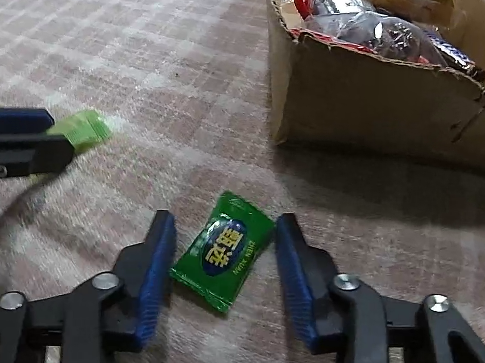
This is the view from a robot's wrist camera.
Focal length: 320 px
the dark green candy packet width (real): 0.023 metres
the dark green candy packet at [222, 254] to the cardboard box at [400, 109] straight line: 0.085 metres
